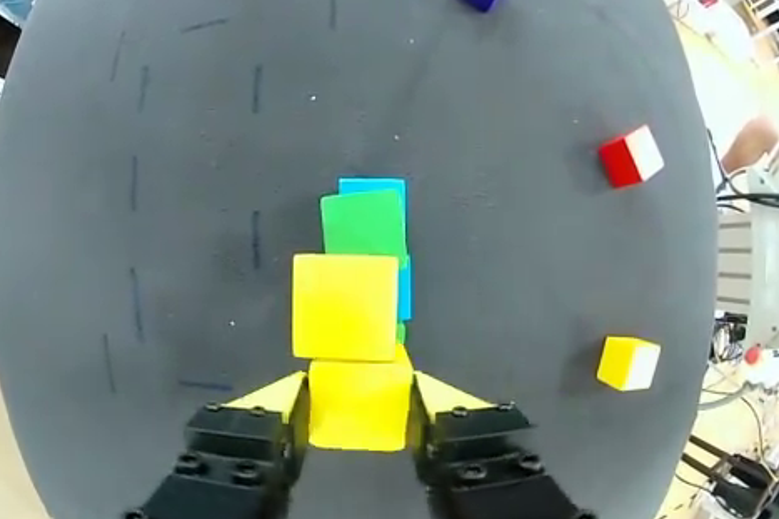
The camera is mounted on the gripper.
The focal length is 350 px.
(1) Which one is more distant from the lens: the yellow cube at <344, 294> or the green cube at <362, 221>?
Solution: The green cube is the farther one.
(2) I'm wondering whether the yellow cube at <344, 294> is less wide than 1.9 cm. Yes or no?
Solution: No.
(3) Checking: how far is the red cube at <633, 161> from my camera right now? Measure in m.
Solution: The depth is 0.159 m.
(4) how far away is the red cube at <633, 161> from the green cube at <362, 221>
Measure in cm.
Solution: Estimated: 17.2 cm.
